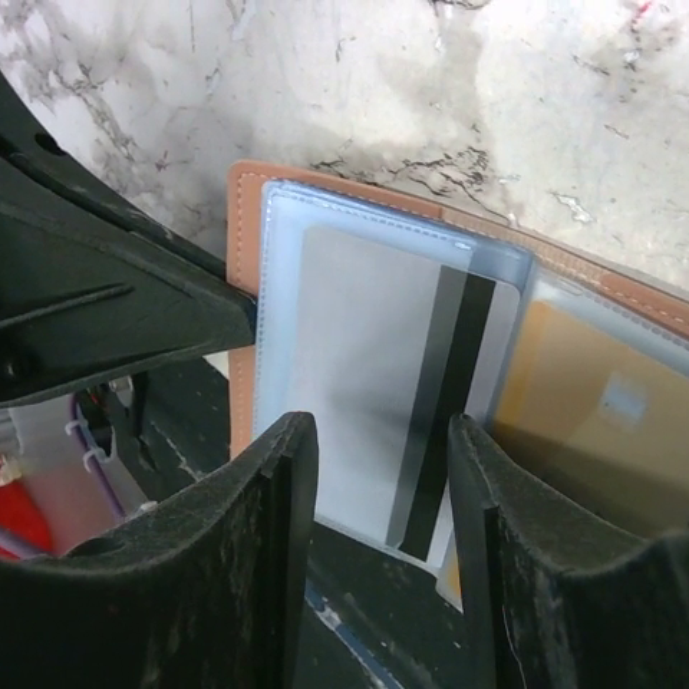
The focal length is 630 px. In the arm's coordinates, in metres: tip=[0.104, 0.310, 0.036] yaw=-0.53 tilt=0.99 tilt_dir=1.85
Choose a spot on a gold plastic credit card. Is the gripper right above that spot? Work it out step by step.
Gold plastic credit card: at (666, 458)
Spot straight below the gripper: (412, 417)
Error right in the picture: about 0.061 m
Error up in the picture: about 0.005 m (measured parallel to the ground, though from here the point appears below the landing spot)
Picture right, in the arm's axes = (cos(yaw), sin(yaw)) = (cos(-0.53), sin(-0.53)) = (0.863, -0.506)
Picture up, in the arm's axes = (-sin(yaw), cos(yaw)) = (0.506, 0.863)
Move = error right * picture right + error up * picture up = 0.061 * (0.863, -0.506) + 0.005 * (0.506, 0.863) = (0.055, -0.027) m
Target = tip + move = (0.104, 0.310) + (0.055, -0.027) = (0.159, 0.283) m
Length of the move = sqrt(0.055^2 + (-0.027)^2) = 0.061 m
Lined up (within 0.02 m)? 0.061 >= 0.02, so no
